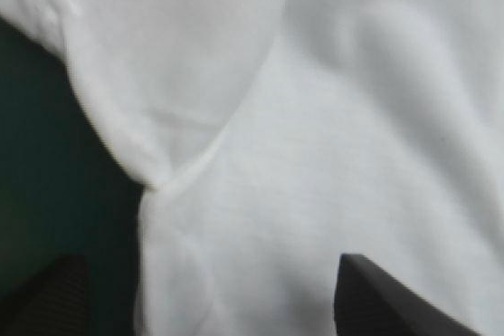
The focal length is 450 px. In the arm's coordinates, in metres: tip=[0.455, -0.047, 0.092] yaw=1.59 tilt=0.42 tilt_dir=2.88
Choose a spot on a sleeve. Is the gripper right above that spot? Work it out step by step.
Sleeve: pixel (163, 50)
Spot straight below the gripper: (211, 276)
Error right in the image ≈ -0.012 m
Error up in the image ≈ 0.066 m
Image right, in the arm's axes = (cos(yaw), sin(yaw)) = (cos(1.59), sin(1.59)) = (-0.019, 1.000)
Image up, in the arm's axes = (-sin(yaw), cos(yaw)) = (-1.000, -0.019)
Move = error right × image right + error up × image up = -0.012 × (-0.019, 1.000) + 0.066 × (-1.000, -0.019) = (-0.066, -0.013) m
New position = tip + move = (0.455, -0.047) + (-0.066, -0.013) = (0.389, -0.060) m
Length of the move = √((-0.066)² + (-0.013)²) = 0.067 m
Lined up (within 0.02 m)? 0.067 ≥ 0.02, so no
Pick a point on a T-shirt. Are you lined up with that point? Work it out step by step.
T-shirt: pixel (301, 120)
Spot straight below the gripper: (211, 276)
Error right in the image ≈ 0.030 m
Error up in the image ≈ 0.045 m
Image right, in the arm's axes = (cos(yaw), sin(yaw)) = (cos(1.59), sin(1.59)) = (-0.019, 1.000)
Image up, in the arm's axes = (-sin(yaw), cos(yaw)) = (-1.000, -0.019)
Move = error right × image right + error up × image up = 0.030 × (-0.019, 1.000) + 0.045 × (-1.000, -0.019) = (-0.046, 0.029) m
New position = tip + move = (0.455, -0.047) + (-0.046, 0.029) = (0.409, -0.018) m
Length of the move = √((-0.046)² + 0.029²) = 0.054 m
Lined up (within 0.02 m)? 0.054 ≥ 0.02, so no
